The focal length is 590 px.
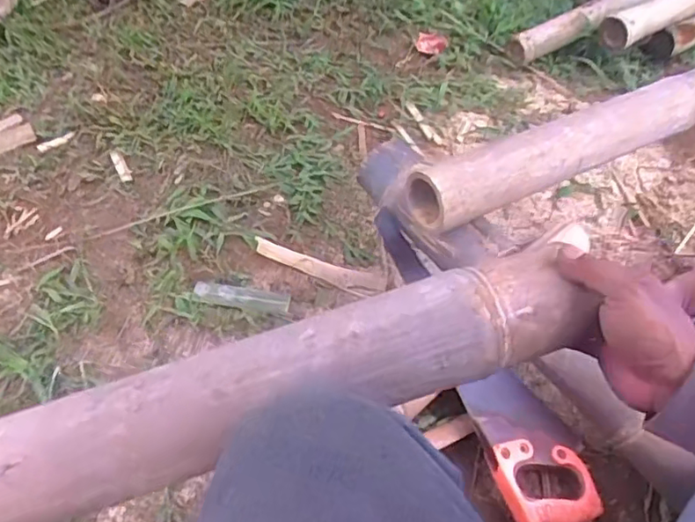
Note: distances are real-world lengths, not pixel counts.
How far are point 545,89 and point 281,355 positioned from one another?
47.67 inches

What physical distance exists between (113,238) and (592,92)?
113.6 cm

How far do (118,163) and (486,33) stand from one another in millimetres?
1001

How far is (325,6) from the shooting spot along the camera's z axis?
1465 mm

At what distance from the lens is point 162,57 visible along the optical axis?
48.64 inches

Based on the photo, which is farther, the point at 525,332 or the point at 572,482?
the point at 572,482

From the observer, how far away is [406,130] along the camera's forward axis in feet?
3.951

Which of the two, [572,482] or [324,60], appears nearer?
[572,482]

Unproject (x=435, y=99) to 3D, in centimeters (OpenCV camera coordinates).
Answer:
(19.0, -34.6, 127.7)

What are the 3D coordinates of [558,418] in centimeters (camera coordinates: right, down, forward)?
(28.6, 21.4, 80.8)

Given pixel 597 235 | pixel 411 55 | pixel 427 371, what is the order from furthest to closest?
pixel 411 55, pixel 597 235, pixel 427 371

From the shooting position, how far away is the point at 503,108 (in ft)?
4.331

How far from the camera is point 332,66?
4.311ft

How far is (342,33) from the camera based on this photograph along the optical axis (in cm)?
140.8

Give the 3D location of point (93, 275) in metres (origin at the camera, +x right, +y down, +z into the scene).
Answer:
(-0.367, 0.022, 0.862)

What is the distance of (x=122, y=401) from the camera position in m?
0.410

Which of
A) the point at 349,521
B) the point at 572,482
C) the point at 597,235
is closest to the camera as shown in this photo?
the point at 349,521

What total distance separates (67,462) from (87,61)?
3.425 ft

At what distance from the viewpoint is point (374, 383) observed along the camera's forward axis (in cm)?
42.3

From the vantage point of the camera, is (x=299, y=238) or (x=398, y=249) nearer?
(x=398, y=249)

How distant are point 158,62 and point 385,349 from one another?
1.019m

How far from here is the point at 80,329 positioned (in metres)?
0.803

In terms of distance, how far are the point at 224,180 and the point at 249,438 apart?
772 millimetres
